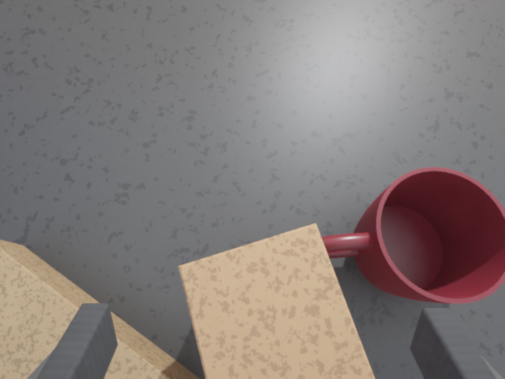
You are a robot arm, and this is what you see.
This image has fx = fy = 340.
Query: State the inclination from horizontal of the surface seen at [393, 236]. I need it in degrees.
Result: 0°
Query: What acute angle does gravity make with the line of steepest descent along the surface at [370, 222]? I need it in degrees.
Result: 2°
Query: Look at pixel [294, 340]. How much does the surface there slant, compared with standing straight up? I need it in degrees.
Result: 90°
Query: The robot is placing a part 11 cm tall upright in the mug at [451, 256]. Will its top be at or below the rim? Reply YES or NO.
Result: NO
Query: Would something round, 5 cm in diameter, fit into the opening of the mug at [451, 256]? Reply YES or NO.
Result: YES
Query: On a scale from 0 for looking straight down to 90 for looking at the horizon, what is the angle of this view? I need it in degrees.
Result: 18°
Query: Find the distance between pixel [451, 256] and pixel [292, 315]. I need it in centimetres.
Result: 18 cm
